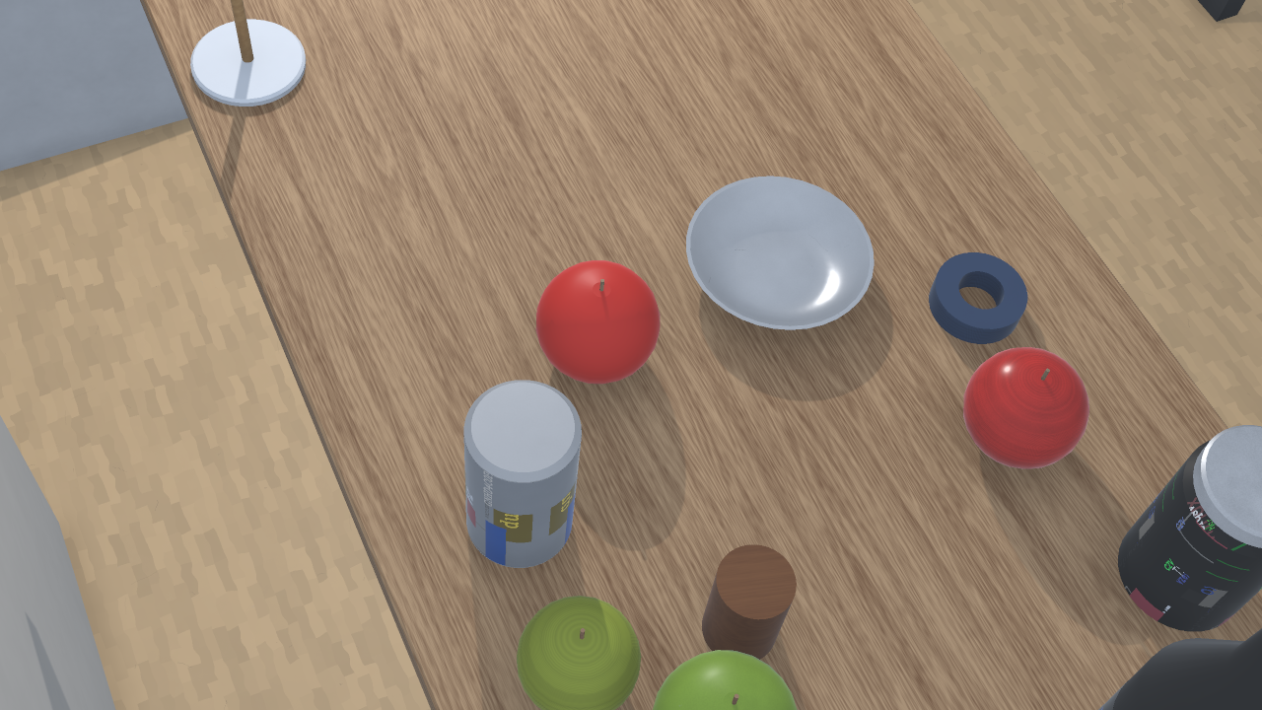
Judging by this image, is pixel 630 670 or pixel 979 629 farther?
pixel 979 629

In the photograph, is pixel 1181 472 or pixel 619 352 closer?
pixel 1181 472

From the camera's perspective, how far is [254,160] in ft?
3.563

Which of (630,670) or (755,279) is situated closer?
(630,670)

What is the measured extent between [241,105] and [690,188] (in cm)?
33.4

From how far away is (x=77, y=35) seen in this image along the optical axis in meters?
2.072

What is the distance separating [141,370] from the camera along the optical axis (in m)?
2.056

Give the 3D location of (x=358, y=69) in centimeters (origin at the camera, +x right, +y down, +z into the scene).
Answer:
(-20.5, -21.5, 113.9)

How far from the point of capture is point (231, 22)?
3.753ft

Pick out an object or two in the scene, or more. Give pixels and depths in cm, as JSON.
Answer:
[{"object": "cylinder", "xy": [748, 601], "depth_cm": 85.9}, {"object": "can", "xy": [521, 471], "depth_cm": 83.2}]

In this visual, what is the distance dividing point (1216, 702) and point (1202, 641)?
45 mm

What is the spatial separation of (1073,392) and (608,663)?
344 millimetres

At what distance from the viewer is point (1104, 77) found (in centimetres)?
249.2

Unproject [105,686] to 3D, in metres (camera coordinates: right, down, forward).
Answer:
(-0.619, 0.391, 1.788)

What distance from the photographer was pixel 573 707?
0.843 meters

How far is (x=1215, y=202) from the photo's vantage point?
7.766 feet

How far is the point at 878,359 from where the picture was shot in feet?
3.403

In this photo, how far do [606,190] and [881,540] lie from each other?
0.324m
